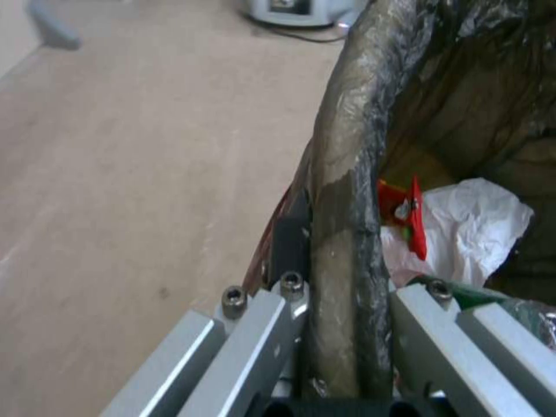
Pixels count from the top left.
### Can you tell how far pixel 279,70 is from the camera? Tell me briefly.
Pixel 279,70 is at a depth of 71.3 cm.

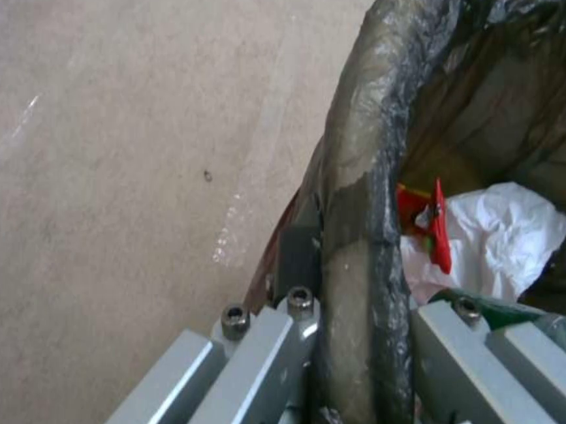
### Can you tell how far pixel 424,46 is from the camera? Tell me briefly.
Pixel 424,46 is at a depth of 15.1 cm.

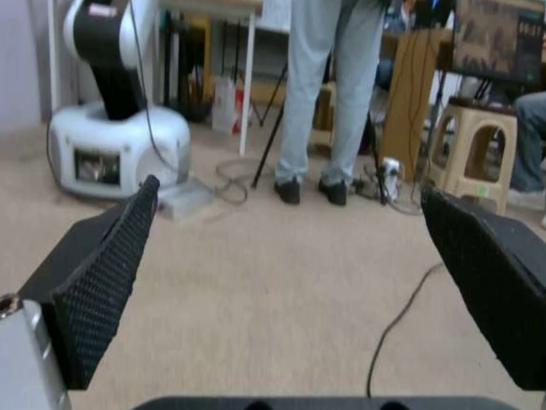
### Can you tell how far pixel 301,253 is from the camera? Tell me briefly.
Pixel 301,253 is at a depth of 110.9 cm.

